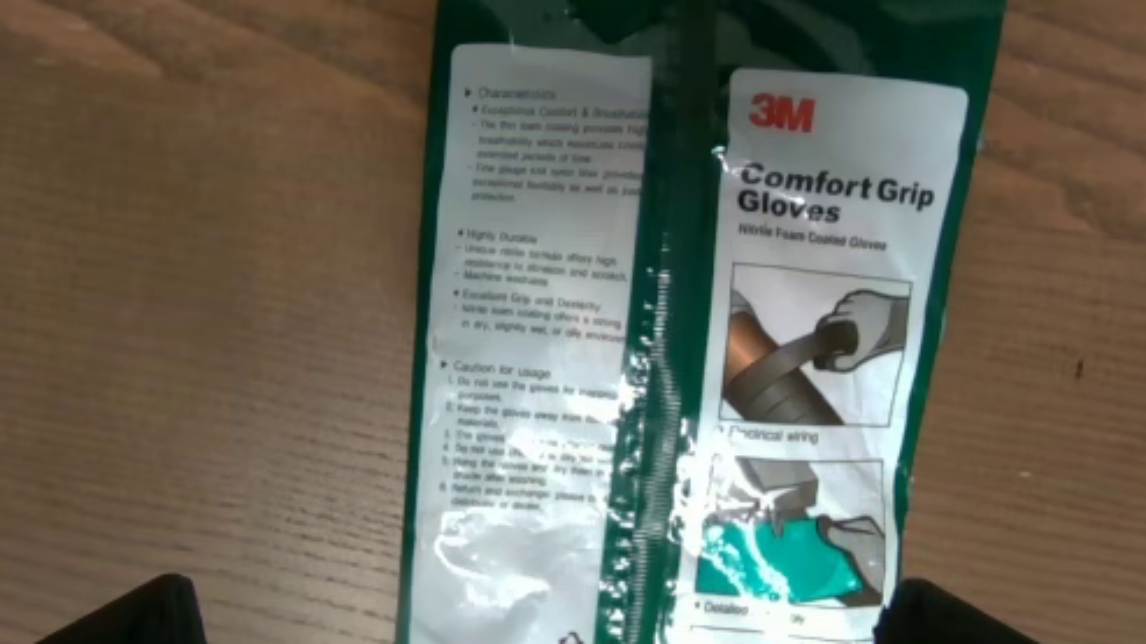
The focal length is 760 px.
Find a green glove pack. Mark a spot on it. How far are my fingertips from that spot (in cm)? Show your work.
Where the fingertips would meet: pixel (525, 621), depth ~ 9.5 cm
Green glove pack: pixel (710, 89), depth ~ 18.0 cm
Ahead = object depth - fingertip depth = 18.0 - 9.5 = 8.5 cm
Right of the fingertips ~ 4.3 cm
Down from the fingertips ~ -9.7 cm
Distance = sqrt(ahead**2 + right**2 + down**2) = sqrt(8.5**2 + 4.3**2 + (-9.7)**2) = 13.6 cm
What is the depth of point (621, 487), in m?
0.192
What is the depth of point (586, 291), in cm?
18.6
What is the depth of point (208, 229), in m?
0.200
